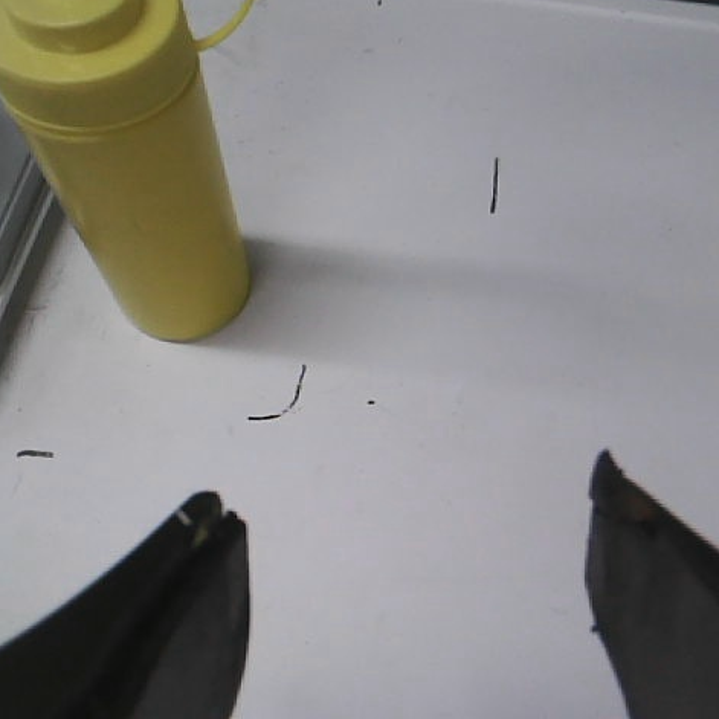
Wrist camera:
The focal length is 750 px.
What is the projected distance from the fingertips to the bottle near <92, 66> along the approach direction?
Close to 133 mm.
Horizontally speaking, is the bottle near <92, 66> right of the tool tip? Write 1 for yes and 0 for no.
0
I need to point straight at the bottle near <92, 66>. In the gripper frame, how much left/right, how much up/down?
It's 92 mm to the left and 67 mm up in the gripper's frame.
